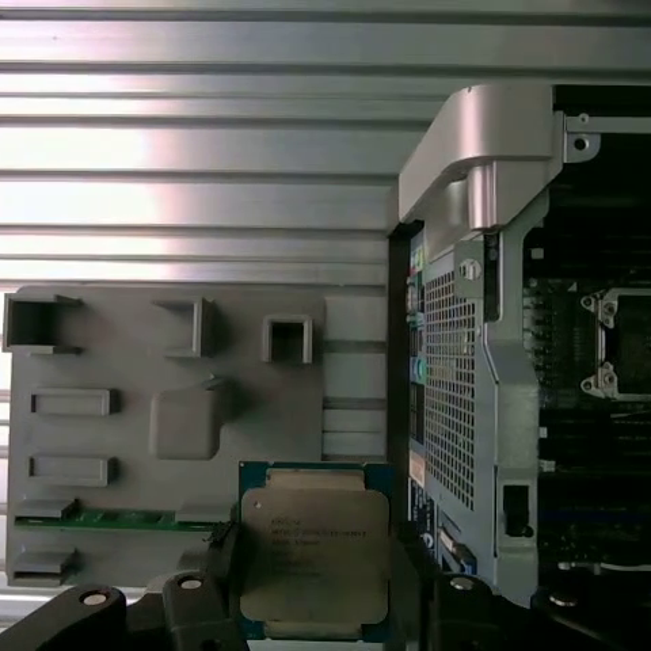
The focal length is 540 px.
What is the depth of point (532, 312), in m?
0.36
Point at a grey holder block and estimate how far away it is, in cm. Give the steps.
Pixel: (186, 417)
Edges: (151, 419), (225, 419)
Size in the image = 225 - 151 = 74 px
Actual size ≈ 3.2 cm
Distance from the camera = focal length · actual size / size in the image = 540 · 3.2 / 74 = 23.4 cm
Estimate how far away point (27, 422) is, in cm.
37.3
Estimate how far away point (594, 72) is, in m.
0.38
